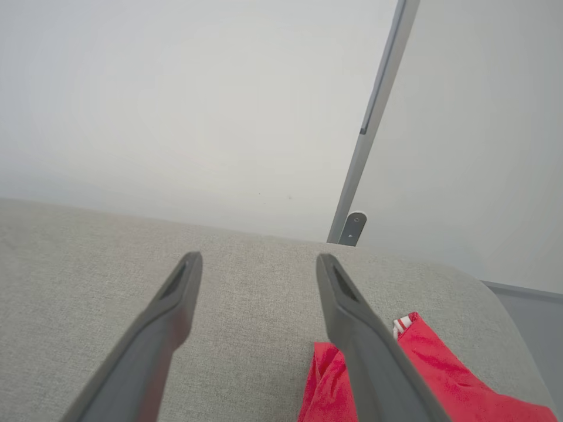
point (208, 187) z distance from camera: 0.617 m
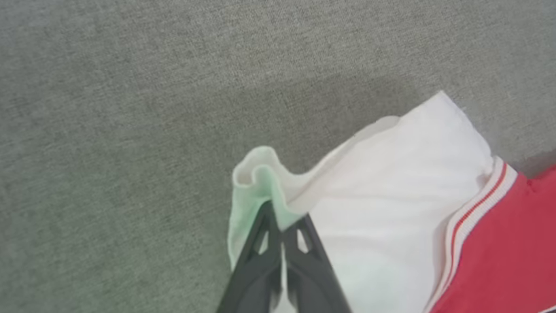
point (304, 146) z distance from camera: 0.157 m
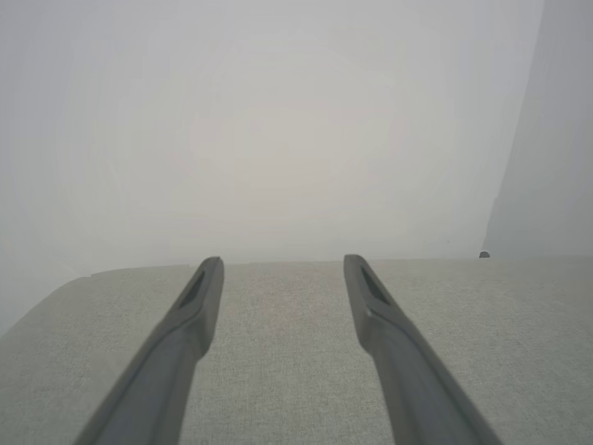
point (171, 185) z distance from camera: 0.643 m
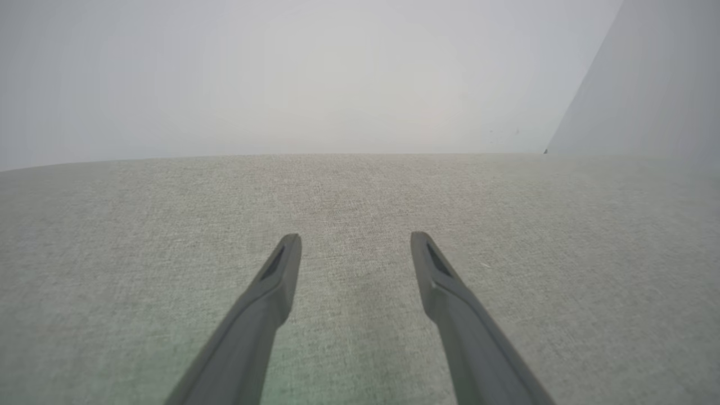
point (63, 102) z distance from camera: 0.326 m
